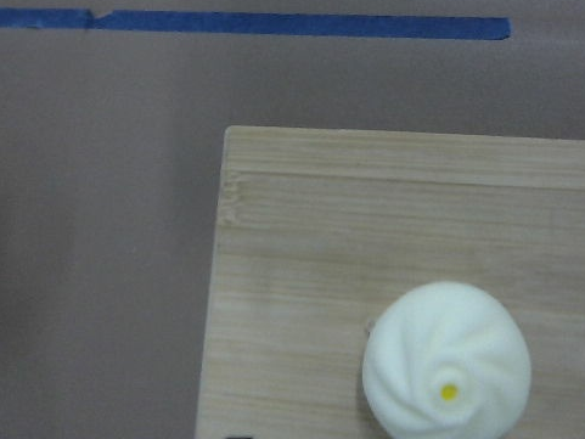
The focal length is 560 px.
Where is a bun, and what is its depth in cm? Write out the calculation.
Pixel: (445, 366)
Edge pixels: (363, 360), (530, 360)
Size in the image = 530 - 363 = 167 px
Physical size ≈ 5.8 cm
Distance from the camera = focal length × physical size / size in the image = 560 × 5.8 / 167 = 19.4 cm
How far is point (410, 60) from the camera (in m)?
0.246
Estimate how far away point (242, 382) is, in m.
0.222
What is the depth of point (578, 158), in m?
0.218
